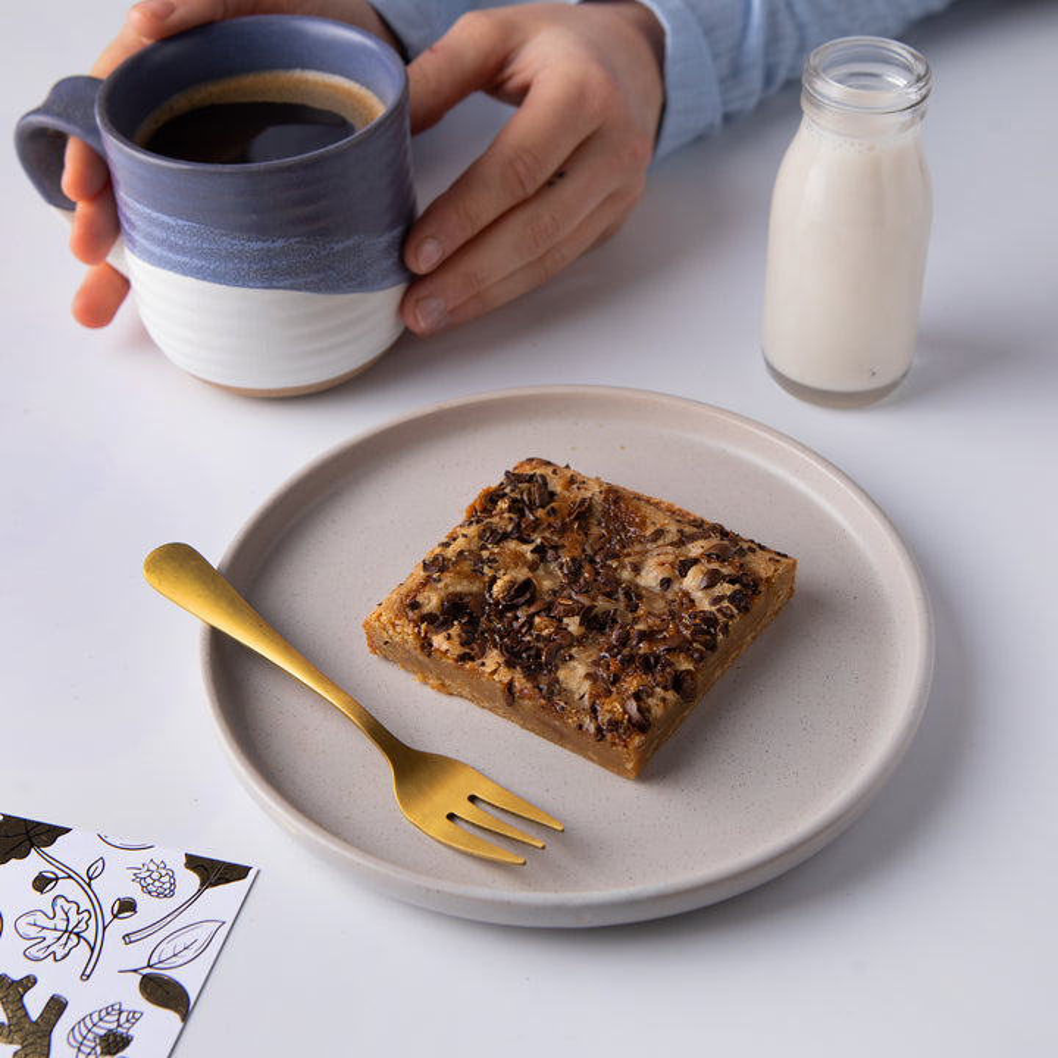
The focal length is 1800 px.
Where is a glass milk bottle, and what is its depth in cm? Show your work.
Position in the image: (851, 225)
Opposite edges: (830, 404), (872, 37)
Apparent size = √((872 - 830)² + (404 - 37)²) = 369 px
Actual size ≈ 11.4 cm
Depth = focal length · actual size / apparent size = 1800 · 11.4 / 369 = 55.6 cm
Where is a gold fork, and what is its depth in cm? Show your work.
Position in the image: (409, 767)
Opposite edges: (150, 553), (523, 858)
Apparent size = √((523 - 150)² + (858 - 553)²) = 482 px
Actual size ≈ 13.2 cm
Depth = focal length · actual size / apparent size = 1800 · 13.2 / 482 = 49.3 cm
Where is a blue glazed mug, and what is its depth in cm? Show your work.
Position in the image: (250, 221)
Opposite edges: (127, 59), (373, 359)
Apparent size = √((373 - 127)² + (359 - 59)²) = 388 px
Actual size ≈ 12.3 cm
Depth = focal length · actual size / apparent size = 1800 · 12.3 / 388 = 57.1 cm
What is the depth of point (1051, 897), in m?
0.467
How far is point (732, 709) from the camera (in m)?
0.499
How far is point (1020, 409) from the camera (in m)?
0.600
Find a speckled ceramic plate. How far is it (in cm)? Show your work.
Position in the image: (716, 758)
Opposite edges: (204, 647), (927, 676)
Apparent size = √((927 - 204)² + (676 - 647)²) = 724 px
Actual size ≈ 20.4 cm
Depth = focal length · actual size / apparent size = 1800 · 20.4 / 724 = 50.7 cm
